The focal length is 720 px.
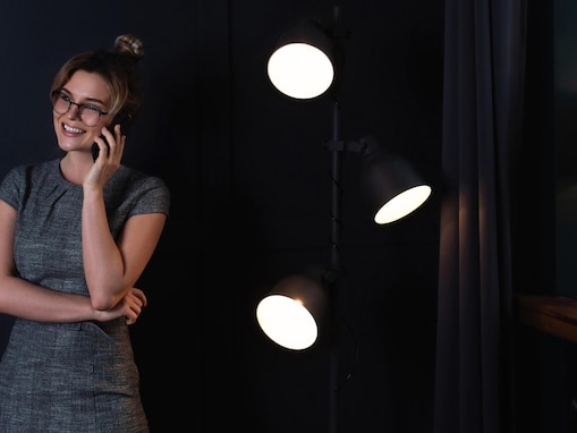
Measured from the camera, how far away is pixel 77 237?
1.72m

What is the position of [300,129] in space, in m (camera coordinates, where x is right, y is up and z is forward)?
(0.04, 0.29, 2.44)

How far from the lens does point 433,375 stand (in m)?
2.64

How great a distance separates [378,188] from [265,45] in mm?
834

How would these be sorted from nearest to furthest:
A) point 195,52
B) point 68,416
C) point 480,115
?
point 68,416
point 480,115
point 195,52

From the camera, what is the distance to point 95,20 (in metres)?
2.17

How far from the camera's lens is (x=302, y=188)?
2443 millimetres

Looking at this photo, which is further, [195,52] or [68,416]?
[195,52]

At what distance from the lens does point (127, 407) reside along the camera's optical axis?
1708 millimetres

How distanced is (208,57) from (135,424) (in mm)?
1176

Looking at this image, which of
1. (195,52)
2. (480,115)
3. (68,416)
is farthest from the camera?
(195,52)

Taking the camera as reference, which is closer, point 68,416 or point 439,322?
point 68,416

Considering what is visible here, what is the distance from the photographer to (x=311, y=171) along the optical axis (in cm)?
245

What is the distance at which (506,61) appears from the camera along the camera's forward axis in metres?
1.97

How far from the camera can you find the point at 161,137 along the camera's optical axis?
7.43 ft

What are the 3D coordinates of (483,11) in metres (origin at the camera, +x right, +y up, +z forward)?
(0.52, 0.55, 1.95)

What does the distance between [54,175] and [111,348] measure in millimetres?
462

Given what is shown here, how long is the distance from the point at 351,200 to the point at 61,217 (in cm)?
109

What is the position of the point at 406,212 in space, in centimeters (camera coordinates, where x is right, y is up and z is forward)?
(31, 1, 187)

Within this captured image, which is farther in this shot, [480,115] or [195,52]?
[195,52]

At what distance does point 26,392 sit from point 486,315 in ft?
3.92

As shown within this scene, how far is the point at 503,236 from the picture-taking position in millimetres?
1990

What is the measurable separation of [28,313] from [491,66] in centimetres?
135
